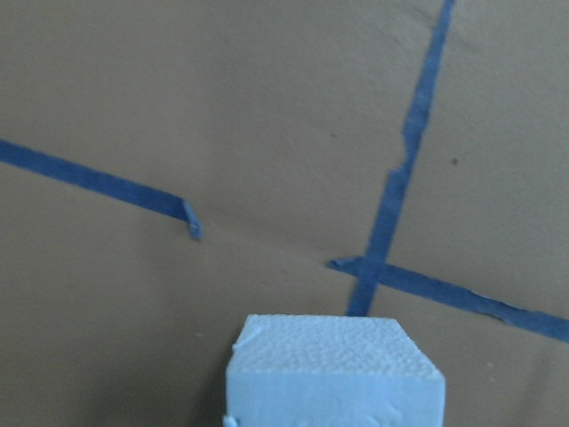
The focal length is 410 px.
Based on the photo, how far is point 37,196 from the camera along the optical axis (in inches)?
7.41

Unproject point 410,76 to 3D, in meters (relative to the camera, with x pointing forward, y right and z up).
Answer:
(0.181, 0.055, 0.060)

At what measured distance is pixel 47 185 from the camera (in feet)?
0.62

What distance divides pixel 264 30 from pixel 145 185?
0.09 meters

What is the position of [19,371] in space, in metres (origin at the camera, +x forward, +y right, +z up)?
(0.191, -0.125, -0.074)

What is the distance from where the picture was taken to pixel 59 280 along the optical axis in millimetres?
189

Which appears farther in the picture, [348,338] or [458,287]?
[458,287]

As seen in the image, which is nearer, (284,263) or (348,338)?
(348,338)

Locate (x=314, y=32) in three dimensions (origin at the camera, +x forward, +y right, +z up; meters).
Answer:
(0.182, 0.013, 0.079)

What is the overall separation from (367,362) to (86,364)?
13.9 centimetres

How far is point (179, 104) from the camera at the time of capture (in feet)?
0.61

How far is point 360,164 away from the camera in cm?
18.3

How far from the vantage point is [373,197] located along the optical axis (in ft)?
0.60

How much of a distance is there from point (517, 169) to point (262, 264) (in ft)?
0.40

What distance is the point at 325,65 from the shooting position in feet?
0.60

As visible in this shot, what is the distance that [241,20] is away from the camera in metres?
0.18

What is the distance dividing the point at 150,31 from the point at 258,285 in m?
0.12

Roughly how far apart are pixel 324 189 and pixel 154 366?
11.3 centimetres

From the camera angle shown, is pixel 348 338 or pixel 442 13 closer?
pixel 348 338

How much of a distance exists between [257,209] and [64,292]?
9.7 centimetres

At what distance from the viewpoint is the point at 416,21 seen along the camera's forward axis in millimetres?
180
